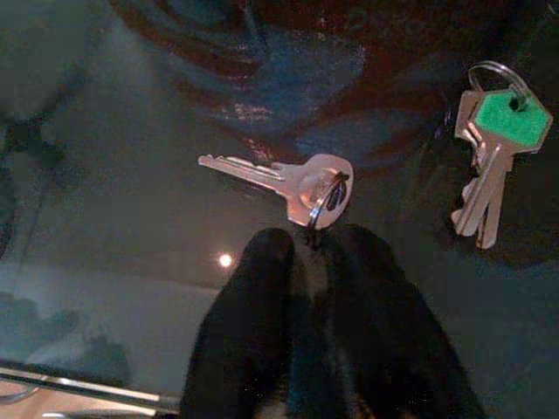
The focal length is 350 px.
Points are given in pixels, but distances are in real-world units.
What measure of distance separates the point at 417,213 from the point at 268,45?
0.086 meters

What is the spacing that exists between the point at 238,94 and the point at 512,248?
0.108 metres

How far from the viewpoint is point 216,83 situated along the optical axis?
0.459 ft

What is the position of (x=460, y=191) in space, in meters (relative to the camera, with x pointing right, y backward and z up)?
(0.058, -0.113, 0.004)

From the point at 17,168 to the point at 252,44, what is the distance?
0.107 m

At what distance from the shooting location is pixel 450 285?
107mm

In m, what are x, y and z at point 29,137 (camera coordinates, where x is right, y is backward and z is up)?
(-0.104, -0.146, 0.028)

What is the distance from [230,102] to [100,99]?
56mm

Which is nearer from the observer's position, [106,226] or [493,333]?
[493,333]

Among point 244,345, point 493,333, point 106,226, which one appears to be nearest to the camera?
point 244,345

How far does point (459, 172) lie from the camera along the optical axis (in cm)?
11.4

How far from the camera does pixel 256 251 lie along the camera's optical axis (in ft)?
0.275

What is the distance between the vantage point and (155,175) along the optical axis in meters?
0.130

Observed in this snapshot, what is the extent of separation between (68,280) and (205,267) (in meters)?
0.051

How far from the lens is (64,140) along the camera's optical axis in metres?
0.142

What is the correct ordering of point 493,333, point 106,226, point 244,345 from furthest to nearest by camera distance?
1. point 106,226
2. point 493,333
3. point 244,345

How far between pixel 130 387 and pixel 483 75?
153 mm

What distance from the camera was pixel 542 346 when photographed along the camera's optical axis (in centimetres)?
9.8

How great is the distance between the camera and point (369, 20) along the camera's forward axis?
137 mm

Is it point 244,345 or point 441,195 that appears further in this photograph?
point 441,195

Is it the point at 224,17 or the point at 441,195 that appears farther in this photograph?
the point at 224,17

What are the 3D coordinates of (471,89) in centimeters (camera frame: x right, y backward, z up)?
(6.4, -11.8, 3.9)

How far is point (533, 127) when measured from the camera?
108 millimetres
